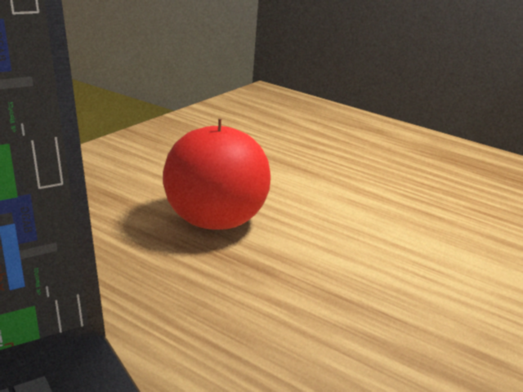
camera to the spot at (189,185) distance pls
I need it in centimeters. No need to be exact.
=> Approximately 49 cm
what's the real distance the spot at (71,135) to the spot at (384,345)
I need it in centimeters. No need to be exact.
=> Approximately 23 cm
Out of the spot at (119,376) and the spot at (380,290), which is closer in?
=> The spot at (119,376)
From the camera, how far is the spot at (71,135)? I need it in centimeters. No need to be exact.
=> Approximately 36 cm
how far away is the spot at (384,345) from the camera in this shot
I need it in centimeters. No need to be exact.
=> Approximately 42 cm
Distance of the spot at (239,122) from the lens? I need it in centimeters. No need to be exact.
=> Approximately 75 cm
